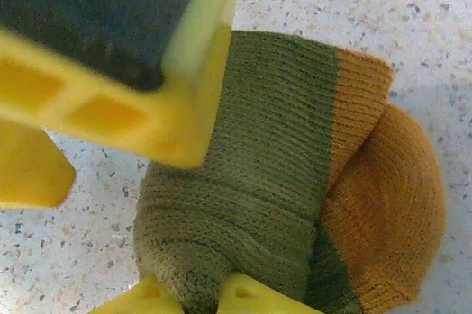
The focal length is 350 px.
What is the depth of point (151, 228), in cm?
9.0
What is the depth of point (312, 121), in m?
0.101
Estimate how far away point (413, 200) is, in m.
0.100
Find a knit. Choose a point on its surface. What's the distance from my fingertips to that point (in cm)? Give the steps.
Where the fingertips would meet: pixel (203, 296), depth ≈ 9.3 cm
Knit: pixel (314, 198), depth ≈ 10.2 cm
Forward = object depth - fingertip depth = 10.2 - 9.3 = 0.9 cm
Right of the fingertips ≈ 3.2 cm
Down from the fingertips ≈ -2.5 cm
Distance = √(forward² + right² + down²) = √(0.9² + 3.2² + (-2.5)²) = 4.2 cm
